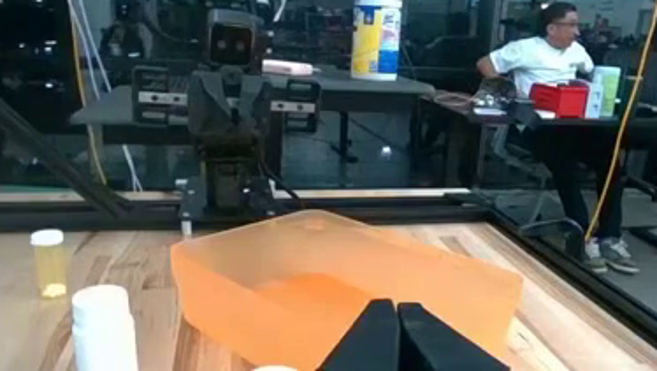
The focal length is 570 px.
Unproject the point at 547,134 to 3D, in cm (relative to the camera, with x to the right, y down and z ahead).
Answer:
(103.8, -23.9, 267.8)

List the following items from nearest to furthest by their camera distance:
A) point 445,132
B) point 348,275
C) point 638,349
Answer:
point 638,349 < point 348,275 < point 445,132

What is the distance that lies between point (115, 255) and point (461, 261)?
393mm

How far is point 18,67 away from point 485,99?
2.635m

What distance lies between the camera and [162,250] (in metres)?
0.677

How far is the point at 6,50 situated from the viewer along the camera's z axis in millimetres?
3357

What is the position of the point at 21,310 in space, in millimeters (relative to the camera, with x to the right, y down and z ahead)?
(-279, 114, 520)

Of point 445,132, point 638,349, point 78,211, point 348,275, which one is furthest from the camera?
point 445,132

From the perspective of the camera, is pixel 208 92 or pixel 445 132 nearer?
pixel 208 92

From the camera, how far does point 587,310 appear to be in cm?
56.2

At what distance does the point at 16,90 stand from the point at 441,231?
10.939ft

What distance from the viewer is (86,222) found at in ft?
2.424

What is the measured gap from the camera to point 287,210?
78.2 cm

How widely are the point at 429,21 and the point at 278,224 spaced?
3164 mm

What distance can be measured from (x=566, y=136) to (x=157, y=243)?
242.9cm

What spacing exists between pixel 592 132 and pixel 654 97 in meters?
0.834

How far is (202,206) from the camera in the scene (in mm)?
761

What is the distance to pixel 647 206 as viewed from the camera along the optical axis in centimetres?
352.3

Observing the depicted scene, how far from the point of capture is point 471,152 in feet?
9.725

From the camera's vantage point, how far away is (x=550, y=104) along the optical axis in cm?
253.4

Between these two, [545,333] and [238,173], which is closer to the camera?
[545,333]

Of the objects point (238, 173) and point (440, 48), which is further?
point (440, 48)

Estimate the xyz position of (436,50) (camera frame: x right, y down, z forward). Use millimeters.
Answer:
(669, -825, 3539)
